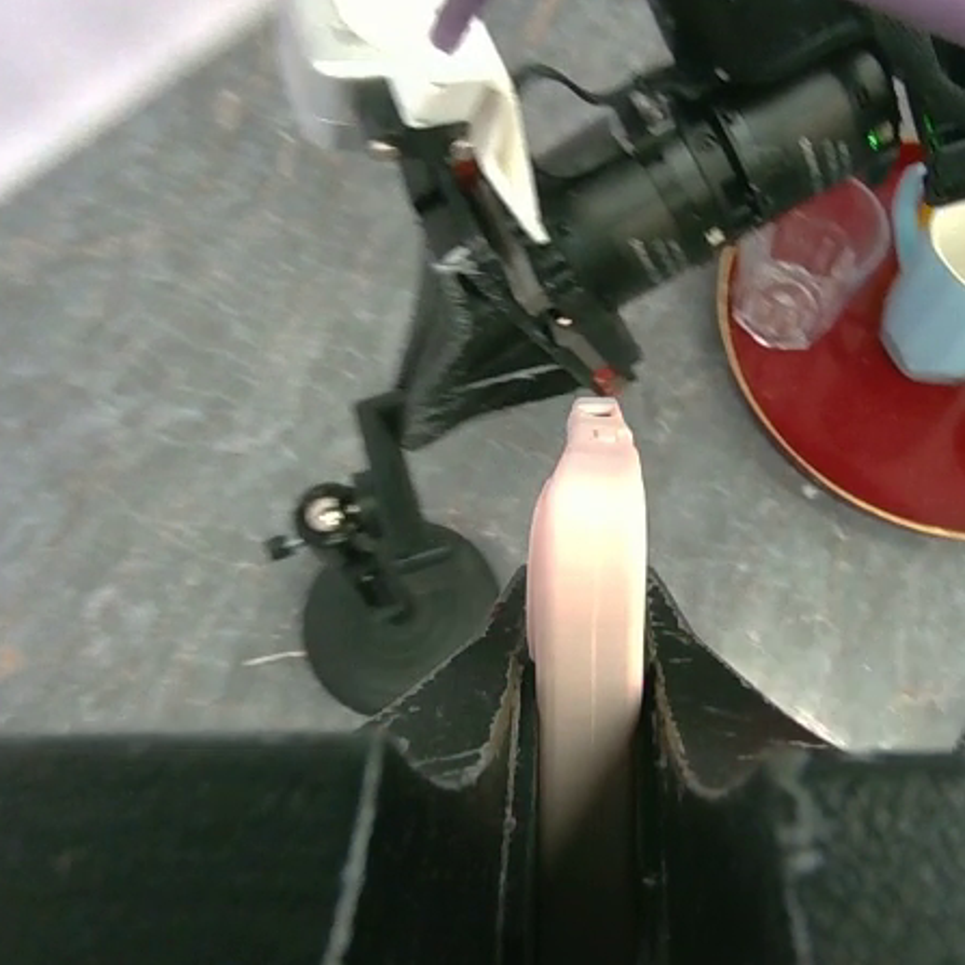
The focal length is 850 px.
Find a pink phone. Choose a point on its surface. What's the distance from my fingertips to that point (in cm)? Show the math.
Where the fingertips would meet: at (592, 581), depth ≈ 14.9 cm
Pink phone: at (590, 495), depth ≈ 9.7 cm
Forward = object depth - fingertip depth = 9.7 - 14.9 = -5.2 cm
Right of the fingertips ≈ 0.0 cm
Down from the fingertips ≈ -1.6 cm
Total distance = sqrt(forward^2 + right^2 + down^2) = sqrt((-5.2)^2 + 0.0^2 + (-1.6)^2) = 5.4 cm
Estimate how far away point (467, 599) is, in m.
0.484
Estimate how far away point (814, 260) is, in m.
0.550
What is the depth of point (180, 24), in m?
0.631
